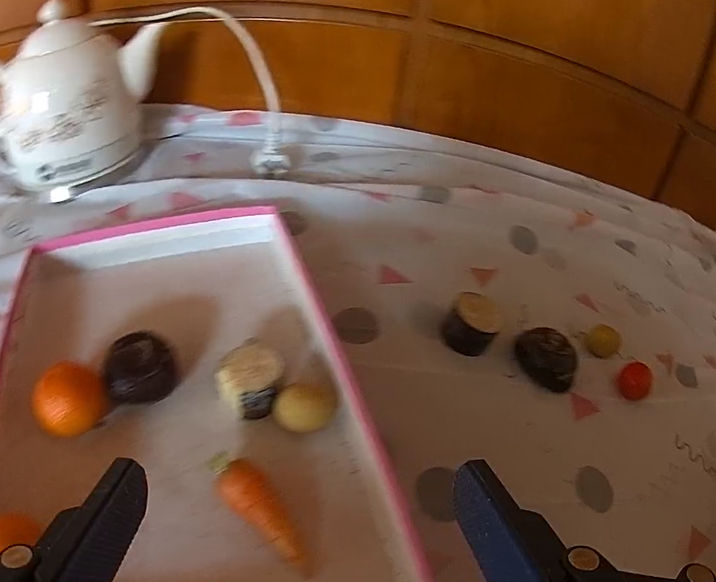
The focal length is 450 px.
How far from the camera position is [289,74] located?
466mm

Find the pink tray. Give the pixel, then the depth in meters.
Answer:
[380,460], 0.186 meters

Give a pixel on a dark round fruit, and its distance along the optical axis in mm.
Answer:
(141, 366), 209 mm

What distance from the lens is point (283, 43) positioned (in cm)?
44.2

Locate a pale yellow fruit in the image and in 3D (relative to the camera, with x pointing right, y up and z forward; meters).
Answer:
(304, 407), at (-0.025, -0.056, 0.211)

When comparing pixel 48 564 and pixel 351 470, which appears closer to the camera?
pixel 48 564

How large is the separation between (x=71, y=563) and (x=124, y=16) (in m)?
0.552

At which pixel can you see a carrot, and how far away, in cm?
(257, 506), 17.3 cm

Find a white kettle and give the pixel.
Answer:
(60,120)

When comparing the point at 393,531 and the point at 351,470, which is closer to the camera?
the point at 393,531

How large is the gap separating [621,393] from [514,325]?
0.328ft

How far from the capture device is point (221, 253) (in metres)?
0.318

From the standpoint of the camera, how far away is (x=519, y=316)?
33.4 cm

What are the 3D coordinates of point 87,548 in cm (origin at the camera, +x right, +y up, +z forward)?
(-5.0, -4.8, 6.4)

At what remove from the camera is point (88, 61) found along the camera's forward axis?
0.320 metres

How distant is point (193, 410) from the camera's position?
22.0cm

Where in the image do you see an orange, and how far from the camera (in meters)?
(69, 400), 0.178 meters

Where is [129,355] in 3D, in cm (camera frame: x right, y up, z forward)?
(-11.8, -3.2, 21.2)

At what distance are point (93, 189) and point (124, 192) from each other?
38 mm

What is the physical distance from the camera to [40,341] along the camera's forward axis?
0.233 m

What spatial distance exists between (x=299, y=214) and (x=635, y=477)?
32.1cm

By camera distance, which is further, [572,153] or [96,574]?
[572,153]

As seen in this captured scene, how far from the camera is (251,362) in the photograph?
221 mm
